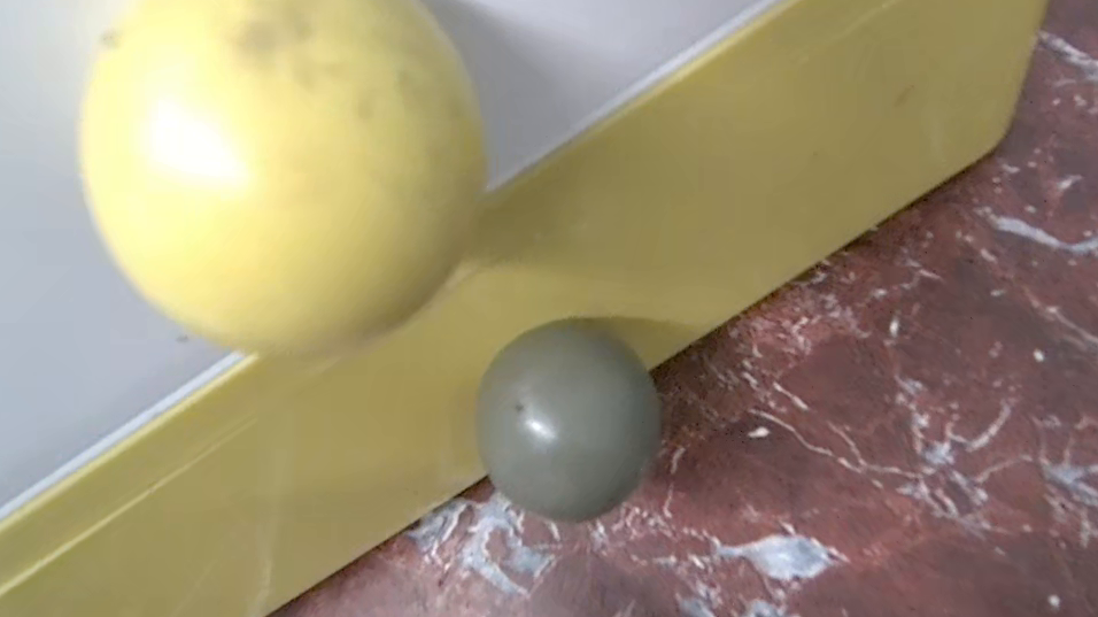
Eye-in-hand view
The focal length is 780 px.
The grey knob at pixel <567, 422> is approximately 2.8 centimeters in width.
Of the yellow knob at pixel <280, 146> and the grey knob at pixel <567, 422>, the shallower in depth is the yellow knob.
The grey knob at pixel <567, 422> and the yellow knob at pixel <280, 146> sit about 7.0 centimeters from each other.
